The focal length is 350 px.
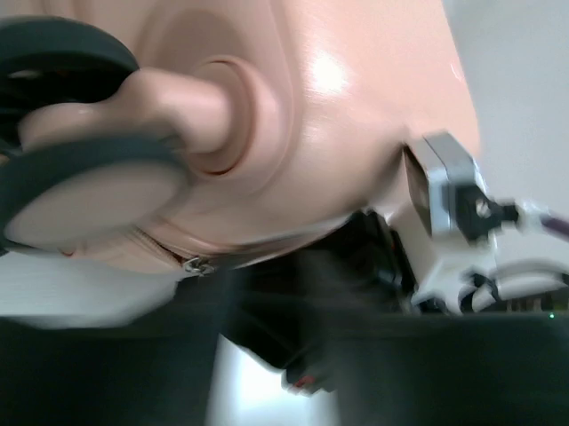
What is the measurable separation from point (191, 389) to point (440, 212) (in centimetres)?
14.8

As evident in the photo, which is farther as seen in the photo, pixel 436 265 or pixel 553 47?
pixel 553 47

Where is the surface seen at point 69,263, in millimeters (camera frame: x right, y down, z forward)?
(-158, 34, 249)

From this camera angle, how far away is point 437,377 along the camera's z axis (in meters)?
0.030

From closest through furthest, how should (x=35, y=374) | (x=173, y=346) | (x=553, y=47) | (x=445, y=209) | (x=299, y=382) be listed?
(x=35, y=374)
(x=173, y=346)
(x=445, y=209)
(x=299, y=382)
(x=553, y=47)

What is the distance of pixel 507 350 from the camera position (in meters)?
0.031

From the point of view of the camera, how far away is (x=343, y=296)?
0.091 meters

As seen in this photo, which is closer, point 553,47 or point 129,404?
point 129,404

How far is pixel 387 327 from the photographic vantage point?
0.034m

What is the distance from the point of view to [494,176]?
85.5cm

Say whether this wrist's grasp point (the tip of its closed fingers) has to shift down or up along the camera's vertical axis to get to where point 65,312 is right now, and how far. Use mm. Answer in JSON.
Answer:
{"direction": "down", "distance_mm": 51}

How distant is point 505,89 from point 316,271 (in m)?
0.946

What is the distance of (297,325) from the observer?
197 millimetres

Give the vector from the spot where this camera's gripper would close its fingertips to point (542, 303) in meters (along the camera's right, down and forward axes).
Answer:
(0.149, 0.033, 0.045)

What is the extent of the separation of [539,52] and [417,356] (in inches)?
40.24

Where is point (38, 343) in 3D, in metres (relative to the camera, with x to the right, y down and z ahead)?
(-0.023, 0.012, 0.032)

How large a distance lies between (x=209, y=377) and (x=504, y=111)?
3.208 feet

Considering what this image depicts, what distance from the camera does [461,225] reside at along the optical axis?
16.8 cm

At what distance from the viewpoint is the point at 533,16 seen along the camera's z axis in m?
0.795

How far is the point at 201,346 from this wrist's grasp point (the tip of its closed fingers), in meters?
0.083

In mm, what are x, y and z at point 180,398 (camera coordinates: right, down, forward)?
(-19, 32, 60)

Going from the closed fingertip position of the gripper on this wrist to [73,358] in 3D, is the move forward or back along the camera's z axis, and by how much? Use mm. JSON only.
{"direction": "back", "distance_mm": 116}

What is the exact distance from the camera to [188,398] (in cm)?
6.3

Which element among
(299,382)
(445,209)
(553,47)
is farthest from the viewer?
(553,47)

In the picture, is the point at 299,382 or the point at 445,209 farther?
the point at 299,382

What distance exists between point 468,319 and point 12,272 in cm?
27.5

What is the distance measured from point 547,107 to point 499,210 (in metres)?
0.832
